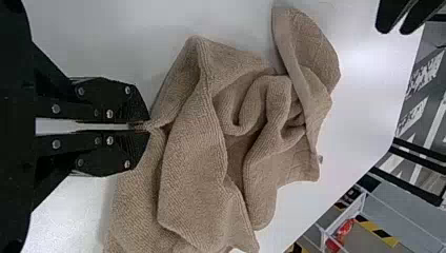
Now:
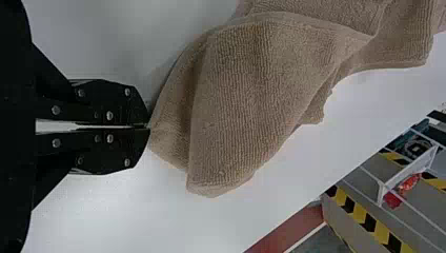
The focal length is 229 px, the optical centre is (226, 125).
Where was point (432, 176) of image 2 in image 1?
[365, 219]
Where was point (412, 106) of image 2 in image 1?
[324, 198]
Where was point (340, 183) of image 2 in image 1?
hidden
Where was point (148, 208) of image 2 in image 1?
out of view
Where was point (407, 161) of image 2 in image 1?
[345, 205]
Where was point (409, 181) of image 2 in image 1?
[346, 226]
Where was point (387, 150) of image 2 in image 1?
hidden
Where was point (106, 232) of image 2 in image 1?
out of view
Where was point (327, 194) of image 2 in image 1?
hidden
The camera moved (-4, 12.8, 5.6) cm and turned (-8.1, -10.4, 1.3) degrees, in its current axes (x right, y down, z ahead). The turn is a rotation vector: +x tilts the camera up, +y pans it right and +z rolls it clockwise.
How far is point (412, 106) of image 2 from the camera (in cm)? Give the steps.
In image 1: (324, 198)
Lens distortion: small
With the camera's turn undone = (324, 198) rotated by (8.1, 10.4, -1.3) degrees = (375, 166)
Parallax in y = 166 − 106 = 60 px
Pixels from centre = 166 − 125 = 41 px
Depth = (focal length × move down − pixels from centre × move ahead) / parallax = (229 × 12.8 − 41 × 5.6) / 60 = (2931.2 − 229.6) / 60 = 2701.6 / 60 = 45.0 cm
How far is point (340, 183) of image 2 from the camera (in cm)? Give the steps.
In image 1: hidden, so can't triangulate
Depth by eye ≈ 205.3 cm
